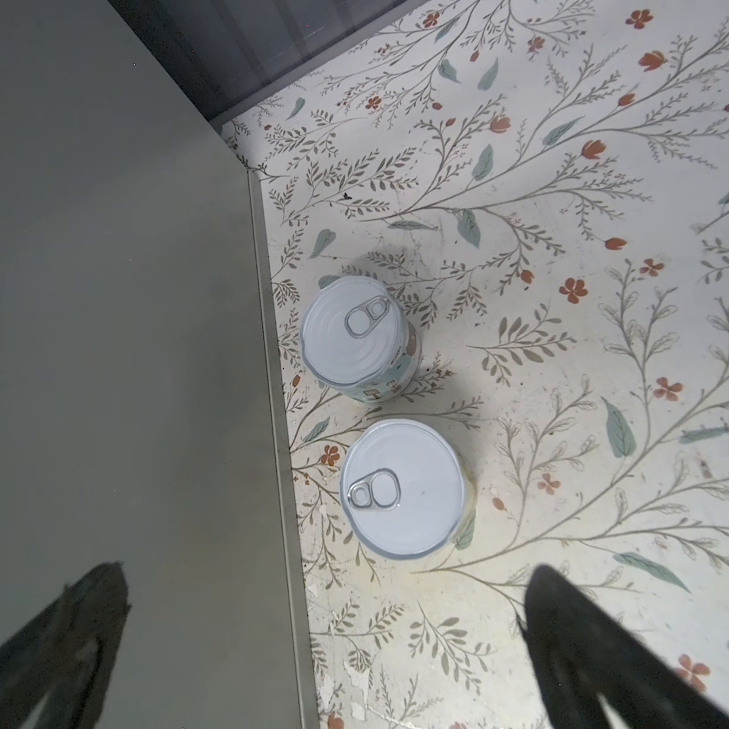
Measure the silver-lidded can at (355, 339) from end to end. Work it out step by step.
True size ≈ 9.0 cm
Opposite edges: (319, 292), (397, 394)
Apparent size = √((397 - 319)² + (394 - 292)²) = 128 px
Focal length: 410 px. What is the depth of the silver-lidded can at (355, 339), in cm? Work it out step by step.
Depth = focal length · true size / apparent size = 410 · 9.0 / 128 = 28.8 cm
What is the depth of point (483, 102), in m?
0.354
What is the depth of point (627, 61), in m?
0.310
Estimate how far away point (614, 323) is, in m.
0.269
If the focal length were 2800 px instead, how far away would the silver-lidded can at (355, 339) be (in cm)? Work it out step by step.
Depth = focal length · true size / apparent size = 2800 · 9.0 / 128 = 196.9 cm
